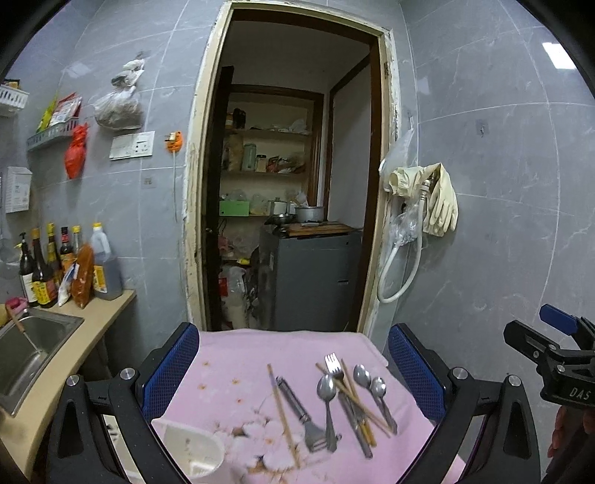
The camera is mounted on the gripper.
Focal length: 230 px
1. Check whether the spot at (475, 250) lies at a greater depth than the spot at (270, 209).
A. No
B. Yes
A. No
2. Is the single chopstick at (282, 414) farther from the camera than the pink cloth at (230, 357), or is it the other way around?
A. the single chopstick
B. the pink cloth
B. the pink cloth
3. Does the peeler at (301, 416) appear deeper in the image than the spot at (198, 274)?
A. Yes
B. No
B. No
4. From the camera's point of view, which is nearer: the fork at (334, 366) or the large spoon at (326, 391)?
A. the fork
B. the large spoon
B. the large spoon
